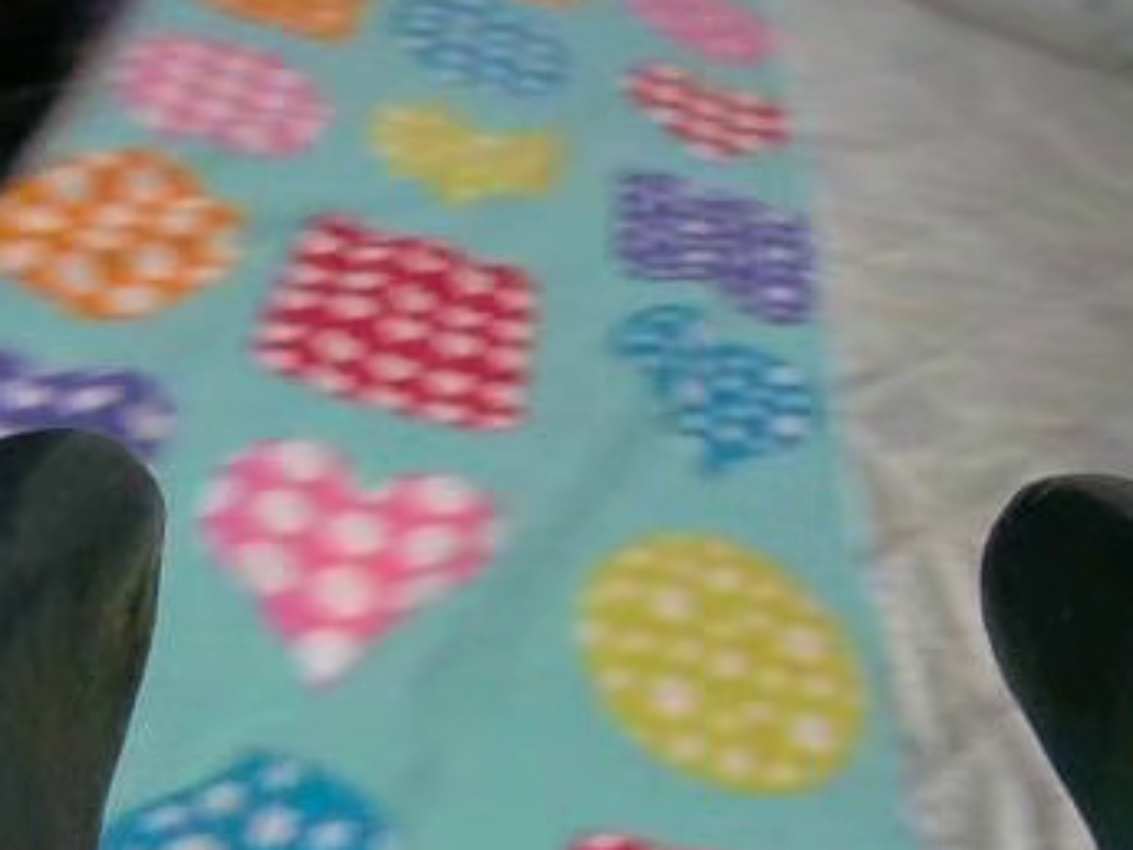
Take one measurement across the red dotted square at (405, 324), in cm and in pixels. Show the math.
Physical size ~ 13.6 cm
Endpoints: (274, 290), (529, 356)
Size in the image = sqrt((529 - 274)**2 + (356 - 290)**2) = 263 px
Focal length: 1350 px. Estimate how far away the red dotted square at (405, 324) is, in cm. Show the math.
Distance from the camera = focal length * physical size / size in the image = 1350 * 13.6 / 263 = 69.8 cm
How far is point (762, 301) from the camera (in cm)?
83.2
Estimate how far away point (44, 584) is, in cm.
7.7
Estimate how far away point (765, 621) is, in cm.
62.2
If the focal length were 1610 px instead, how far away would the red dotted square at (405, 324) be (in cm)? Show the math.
Distance from the camera = focal length * physical size / size in the image = 1610 * 13.6 / 263 = 83.3 cm
